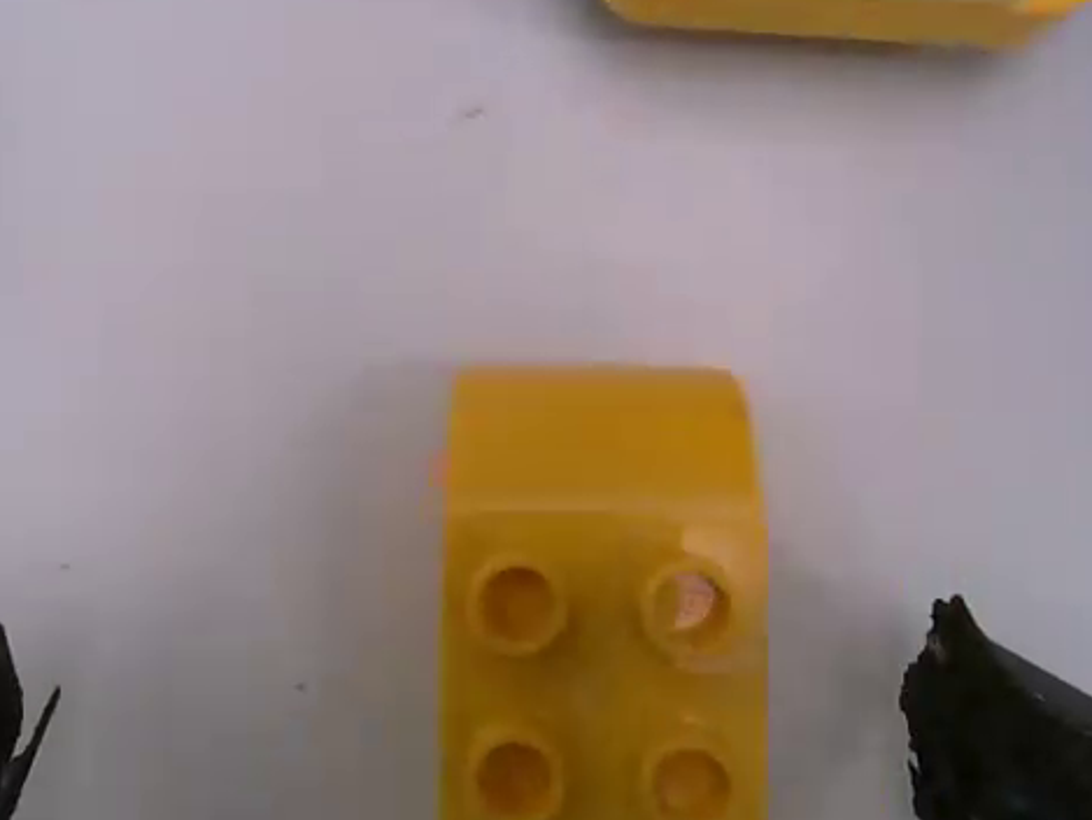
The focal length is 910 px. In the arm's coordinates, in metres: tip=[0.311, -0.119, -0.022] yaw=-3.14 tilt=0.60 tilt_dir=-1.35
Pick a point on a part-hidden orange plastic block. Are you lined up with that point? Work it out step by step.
Part-hidden orange plastic block: at (606, 571)
Where the gripper would land if lowered straight down: (457, 676)
Gap right in the image ≈ 0.015 m
Gap up in the image ≈ 0.012 m
Image right, in the arm's axes = (cos(yaw), sin(yaw)) = (cos(-3.14), sin(-3.14)) = (-1.000, -0.002)
Image up, in the arm's axes = (-sin(yaw), cos(yaw)) = (0.002, -1.000)
Move = gap right · image right + gap up · image up = 0.015 · (-1.000, -0.002) + 0.012 · (0.002, -1.000) = (-0.015, -0.012) m
Goal = tip + move = (0.311, -0.119) + (-0.015, -0.012) = (0.296, -0.131) m
Length of the move = √((-0.015)² + (-0.012)²) = 0.019 m
Lined up (within 0.02 m)? 0.019 < 0.02, so yes
